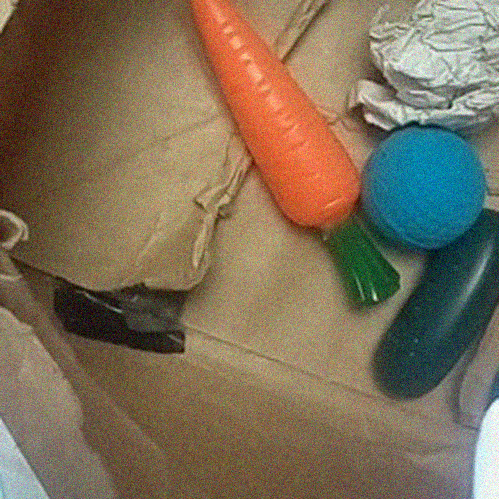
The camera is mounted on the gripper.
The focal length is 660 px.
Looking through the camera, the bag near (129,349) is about 0.228 meters away.
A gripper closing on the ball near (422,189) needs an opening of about 0.037 meters.
